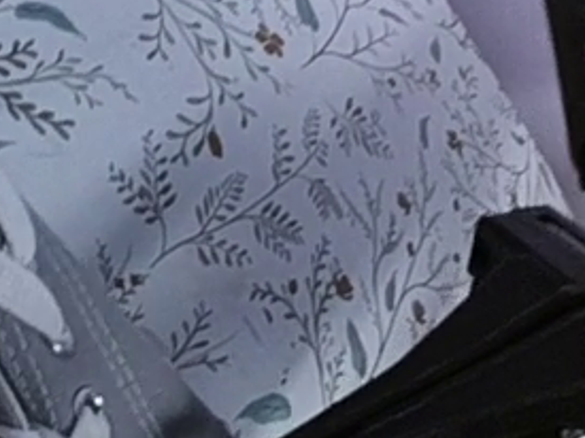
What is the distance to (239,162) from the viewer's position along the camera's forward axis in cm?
27.4

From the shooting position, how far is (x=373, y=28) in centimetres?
41.2

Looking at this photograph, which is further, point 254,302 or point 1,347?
point 254,302

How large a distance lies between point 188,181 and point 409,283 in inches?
5.27

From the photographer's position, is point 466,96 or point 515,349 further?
point 466,96

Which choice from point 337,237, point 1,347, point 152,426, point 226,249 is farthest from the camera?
point 337,237

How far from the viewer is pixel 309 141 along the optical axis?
1.041 ft

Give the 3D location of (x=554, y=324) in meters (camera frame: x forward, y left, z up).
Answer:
(0.151, -0.057, -0.022)

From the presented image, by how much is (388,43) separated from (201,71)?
0.175 meters

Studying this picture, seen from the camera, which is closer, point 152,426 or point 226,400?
point 152,426

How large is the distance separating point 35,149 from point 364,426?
0.127 metres

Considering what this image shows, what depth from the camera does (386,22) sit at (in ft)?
1.415

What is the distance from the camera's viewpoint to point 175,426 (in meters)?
0.145

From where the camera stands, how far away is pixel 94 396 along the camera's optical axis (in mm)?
130

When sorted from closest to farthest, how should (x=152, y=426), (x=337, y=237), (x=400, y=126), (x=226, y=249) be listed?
(x=152, y=426), (x=226, y=249), (x=337, y=237), (x=400, y=126)

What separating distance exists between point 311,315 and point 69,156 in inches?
4.41

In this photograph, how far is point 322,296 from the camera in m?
0.284

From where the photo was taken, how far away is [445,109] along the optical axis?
44.9 centimetres

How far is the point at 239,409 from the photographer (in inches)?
9.06

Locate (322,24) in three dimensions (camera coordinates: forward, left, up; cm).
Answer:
(36.8, -1.7, 10.0)

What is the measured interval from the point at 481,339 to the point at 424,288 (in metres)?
0.197

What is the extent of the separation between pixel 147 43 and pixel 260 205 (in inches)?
2.92

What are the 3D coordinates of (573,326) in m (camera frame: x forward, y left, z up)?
(0.148, -0.061, -0.022)
